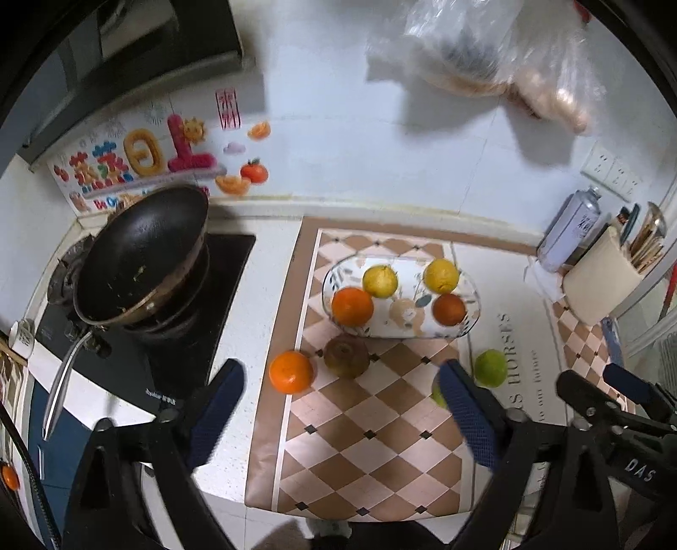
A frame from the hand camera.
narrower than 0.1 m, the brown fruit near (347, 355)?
Yes
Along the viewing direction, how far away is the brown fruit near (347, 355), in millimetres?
328 mm
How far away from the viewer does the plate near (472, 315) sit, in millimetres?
400 mm
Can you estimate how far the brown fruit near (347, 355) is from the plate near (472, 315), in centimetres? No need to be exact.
23 cm
